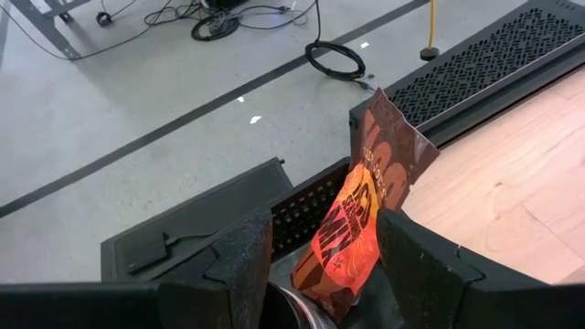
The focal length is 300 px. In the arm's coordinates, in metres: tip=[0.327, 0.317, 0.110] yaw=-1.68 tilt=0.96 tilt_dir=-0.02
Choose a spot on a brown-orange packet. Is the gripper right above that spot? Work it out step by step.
Brown-orange packet: pixel (352, 228)
Where the gripper would land: (329, 263)
Gap right in the picture ≈ 0.013 m
Gap up in the picture ≈ 0.016 m
Picture right, in the arm's axes = (cos(yaw), sin(yaw)) = (cos(-1.68), sin(-1.68)) = (-0.109, -0.994)
Picture up, in the arm's axes = (-sin(yaw), cos(yaw)) = (0.994, -0.109)
Move = gap right * picture right + gap up * picture up = 0.013 * (-0.109, -0.994) + 0.016 * (0.994, -0.109) = (0.014, -0.015) m
New position = tip + move = (0.327, 0.317) + (0.014, -0.015) = (0.341, 0.302) m
Length of the move = sqrt(0.014^2 + (-0.015)^2) = 0.021 m
Lined up (within 0.02 m)? 0.021 >= 0.02, so no
